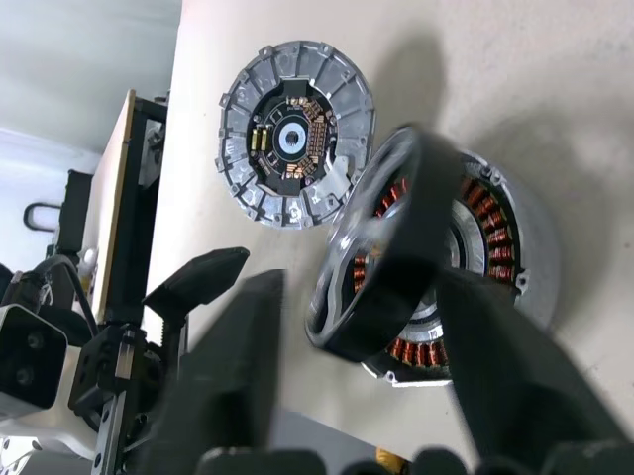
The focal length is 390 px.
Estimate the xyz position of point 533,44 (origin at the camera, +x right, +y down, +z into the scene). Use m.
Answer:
(0.088, -0.079, 0.154)

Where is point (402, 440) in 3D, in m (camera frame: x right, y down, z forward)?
(0.041, 0.091, 0.177)

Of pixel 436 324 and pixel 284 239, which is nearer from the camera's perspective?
pixel 436 324

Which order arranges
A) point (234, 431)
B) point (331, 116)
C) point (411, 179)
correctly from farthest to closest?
point (331, 116), point (411, 179), point (234, 431)

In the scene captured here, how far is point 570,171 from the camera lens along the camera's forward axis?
13.9 cm

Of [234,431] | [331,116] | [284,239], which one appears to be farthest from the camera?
[284,239]

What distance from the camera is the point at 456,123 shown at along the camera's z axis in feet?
0.592

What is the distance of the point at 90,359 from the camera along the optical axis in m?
0.203

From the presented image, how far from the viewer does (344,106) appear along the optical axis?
0.185 metres

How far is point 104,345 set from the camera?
20.5 cm

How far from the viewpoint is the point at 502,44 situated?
0.540 ft

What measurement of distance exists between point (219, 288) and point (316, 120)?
110 mm

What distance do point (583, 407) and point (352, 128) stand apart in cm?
14.6

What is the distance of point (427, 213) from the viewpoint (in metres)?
0.109

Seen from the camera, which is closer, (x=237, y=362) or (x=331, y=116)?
(x=237, y=362)

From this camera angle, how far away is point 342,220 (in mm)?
169

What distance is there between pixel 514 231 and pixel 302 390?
0.569ft

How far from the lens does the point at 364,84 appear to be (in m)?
0.180

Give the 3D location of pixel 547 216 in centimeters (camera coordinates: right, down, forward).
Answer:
(8.5, -0.9, 14.0)

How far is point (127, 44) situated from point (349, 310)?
1.181 meters

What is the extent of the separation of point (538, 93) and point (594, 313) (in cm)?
8.5

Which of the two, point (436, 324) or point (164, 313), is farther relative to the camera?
point (164, 313)

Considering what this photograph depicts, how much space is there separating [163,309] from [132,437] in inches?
2.82
